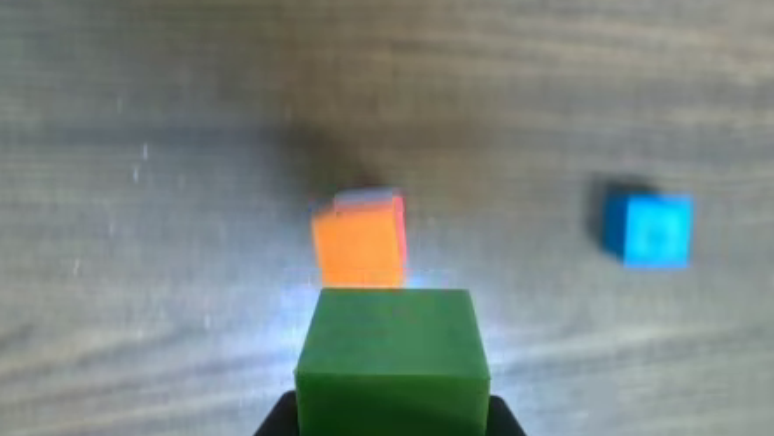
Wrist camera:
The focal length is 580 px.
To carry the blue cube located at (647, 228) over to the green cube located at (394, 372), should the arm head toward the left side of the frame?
yes
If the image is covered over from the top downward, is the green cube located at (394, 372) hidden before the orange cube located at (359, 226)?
no
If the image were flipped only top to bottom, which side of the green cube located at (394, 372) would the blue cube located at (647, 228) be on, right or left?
right
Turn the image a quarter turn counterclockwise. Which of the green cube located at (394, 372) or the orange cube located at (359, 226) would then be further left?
the orange cube
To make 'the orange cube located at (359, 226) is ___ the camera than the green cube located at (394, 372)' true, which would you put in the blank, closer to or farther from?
farther from
